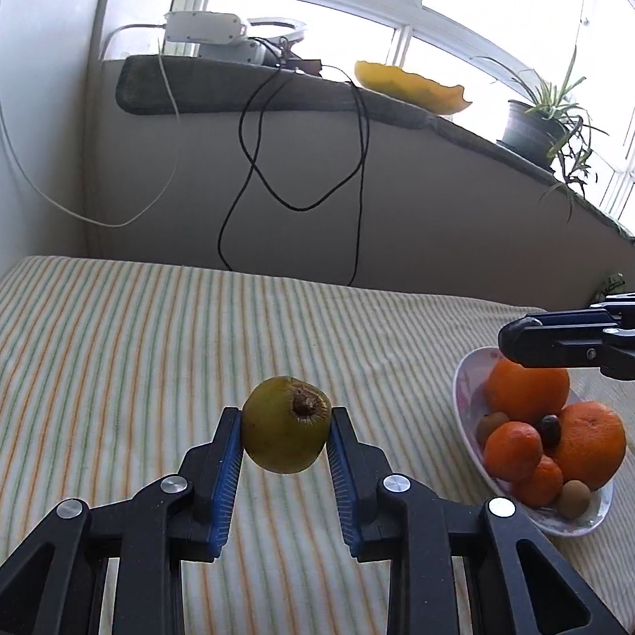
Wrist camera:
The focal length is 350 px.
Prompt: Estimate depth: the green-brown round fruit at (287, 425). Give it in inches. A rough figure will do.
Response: About 4 in

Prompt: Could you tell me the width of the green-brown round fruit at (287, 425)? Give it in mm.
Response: About 30 mm

